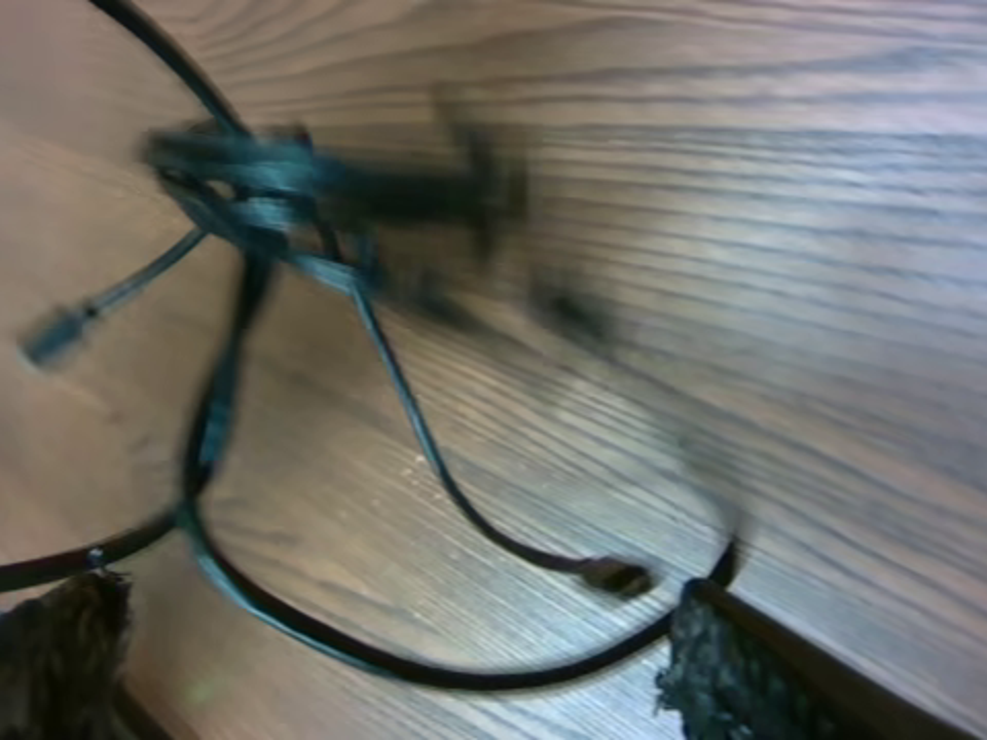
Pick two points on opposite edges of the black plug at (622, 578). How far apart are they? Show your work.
Physical size ≈ 2.8 cm
Endpoints: (583, 566), (651, 588)
Apparent size = sqrt((651 - 583)^2 + (588 - 566)^2) = 71 px
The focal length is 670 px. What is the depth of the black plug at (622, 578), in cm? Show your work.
Distance = focal length * physical size / apparent size = 670 * 2.8 / 71 = 26.4 cm
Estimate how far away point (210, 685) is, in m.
0.438
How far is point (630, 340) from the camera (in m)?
0.260
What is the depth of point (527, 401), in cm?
28.8
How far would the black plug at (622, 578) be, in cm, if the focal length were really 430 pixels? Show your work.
Distance = focal length * physical size / apparent size = 430 * 2.8 / 71 = 17.0 cm
